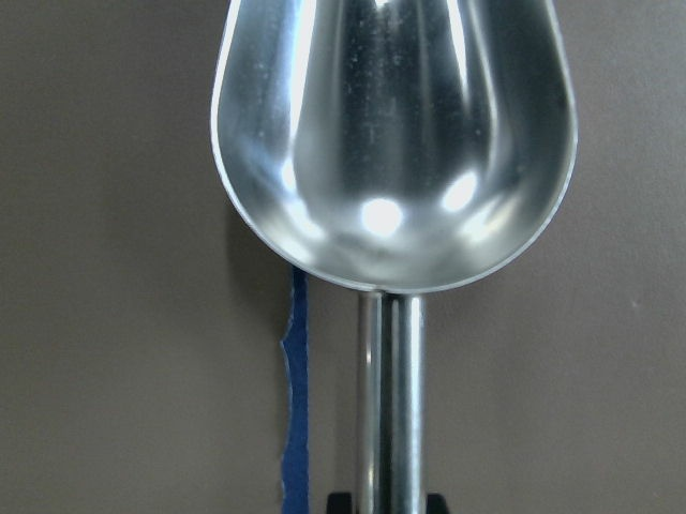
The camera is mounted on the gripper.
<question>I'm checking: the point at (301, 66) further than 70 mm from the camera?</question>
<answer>Yes.</answer>
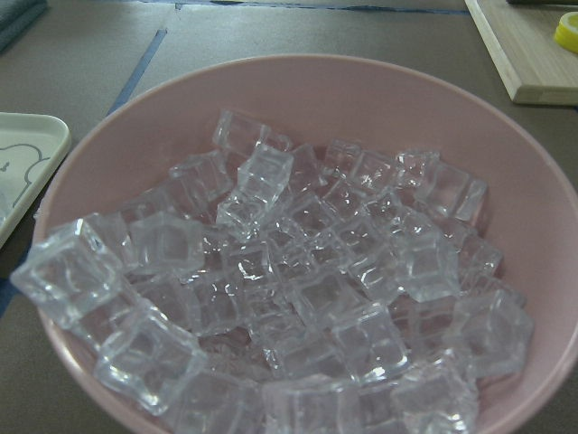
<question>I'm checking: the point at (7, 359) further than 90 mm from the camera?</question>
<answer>Yes.</answer>
